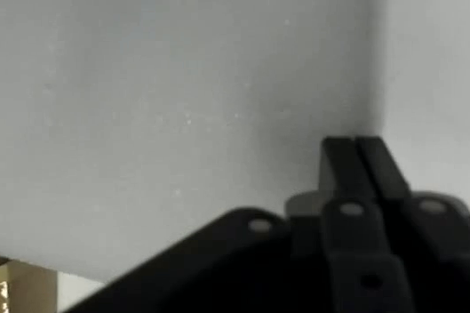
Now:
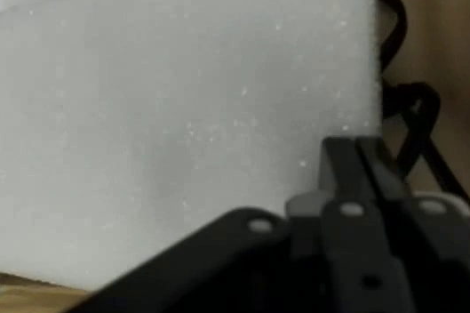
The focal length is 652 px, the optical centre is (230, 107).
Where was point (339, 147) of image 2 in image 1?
on the gripper
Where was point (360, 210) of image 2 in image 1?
on the gripper
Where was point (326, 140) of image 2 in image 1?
on the gripper
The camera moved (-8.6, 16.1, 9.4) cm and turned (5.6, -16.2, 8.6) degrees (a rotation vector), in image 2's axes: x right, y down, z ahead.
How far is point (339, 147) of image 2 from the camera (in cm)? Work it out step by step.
In image 1: it moves with the camera, so can't triangulate
Depth by eye ≈ 16.0 cm
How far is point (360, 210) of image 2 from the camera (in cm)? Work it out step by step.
In image 1: it moves with the camera, so can't triangulate
Depth by eye ≈ 12.7 cm
